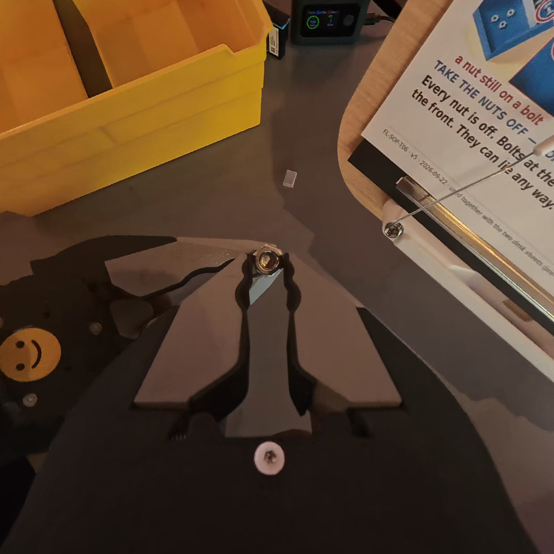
Between the surface at (251,92) and the surface at (127,246), the one more in the foreground is the surface at (127,246).
Seen from the camera, the yellow smiley sticker located at (29,354) lies at a depth of 5 inches.
The surface at (429,79) is at a depth of 5 inches.
As far as I can tell, the surface at (119,336) is 6 inches from the camera.
Ranking the surface at (24,148) and the surface at (69,393) by depth, the farther comes out as the surface at (24,148).
distance from the surface at (69,393) to the yellow smiley sticker located at (29,354) is roughly 1 inch
The actual distance between the surface at (475,267) and the surface at (127,246) is close to 8 inches.
